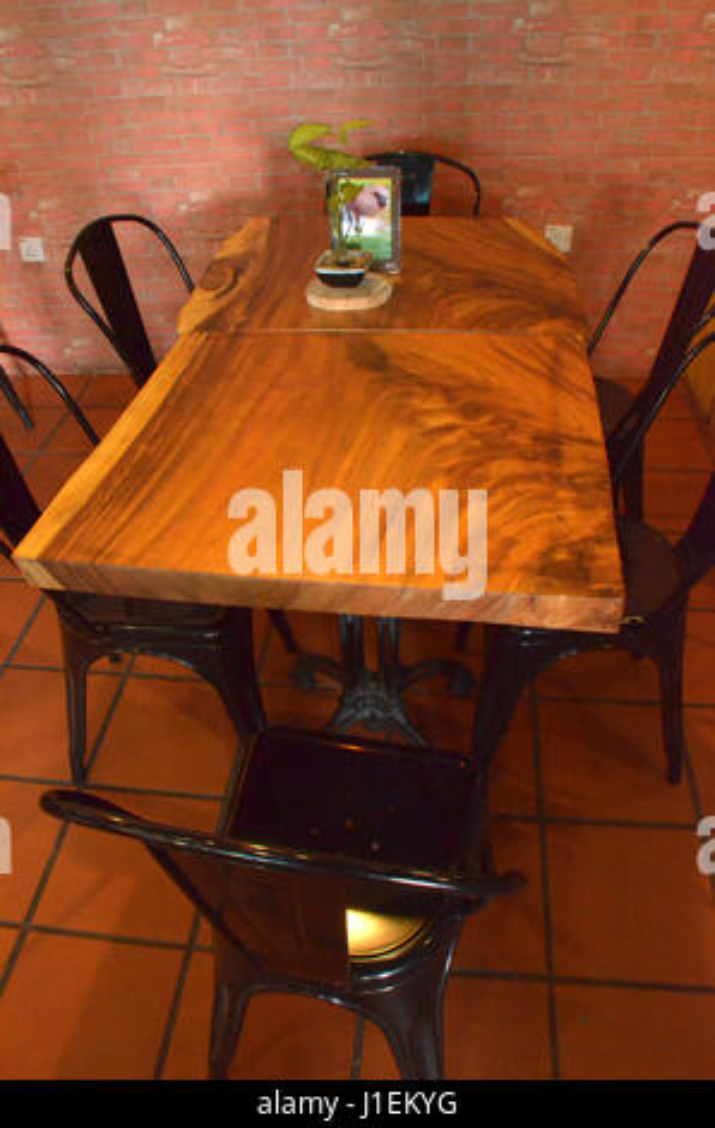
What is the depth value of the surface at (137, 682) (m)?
I'd say 1.708m.
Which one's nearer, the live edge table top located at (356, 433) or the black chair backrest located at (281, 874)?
the black chair backrest
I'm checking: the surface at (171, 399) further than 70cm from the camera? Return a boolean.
True
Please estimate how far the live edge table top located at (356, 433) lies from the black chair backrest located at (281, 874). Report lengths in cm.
Just about 58.8cm.
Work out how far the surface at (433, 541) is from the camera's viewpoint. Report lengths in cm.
105.6cm from the camera.
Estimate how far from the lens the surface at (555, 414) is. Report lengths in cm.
The camera is 122.7cm from the surface at (555, 414).
